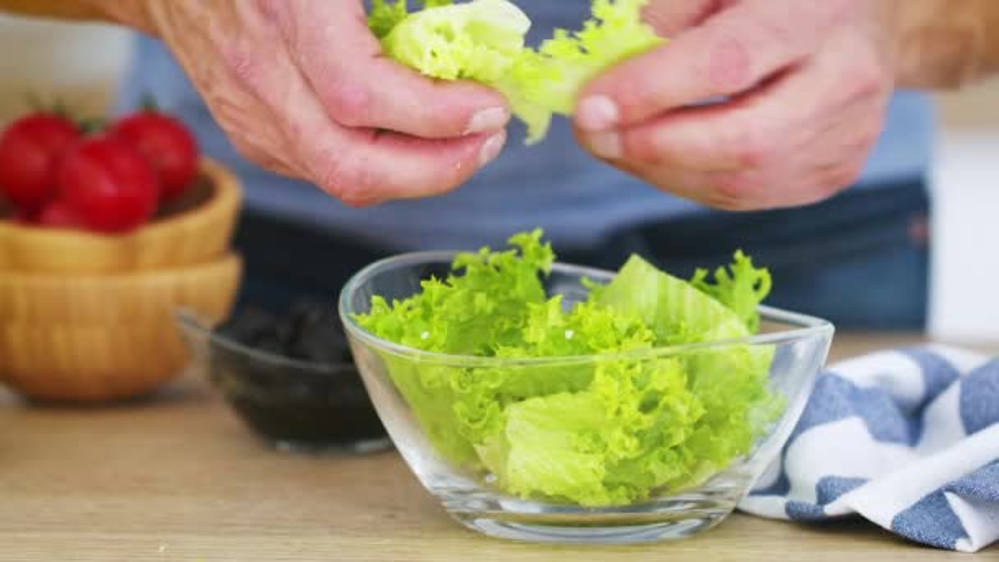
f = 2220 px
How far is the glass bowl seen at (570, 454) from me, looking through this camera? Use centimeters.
80.7 cm.

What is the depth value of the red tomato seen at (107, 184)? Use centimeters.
108.1 cm.

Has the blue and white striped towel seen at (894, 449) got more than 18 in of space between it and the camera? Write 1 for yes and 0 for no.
1

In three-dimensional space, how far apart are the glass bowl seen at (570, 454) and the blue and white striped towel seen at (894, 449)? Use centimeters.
17.8 cm.

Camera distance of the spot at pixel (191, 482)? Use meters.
0.948 m.

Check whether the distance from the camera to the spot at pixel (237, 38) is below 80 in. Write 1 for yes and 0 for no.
1

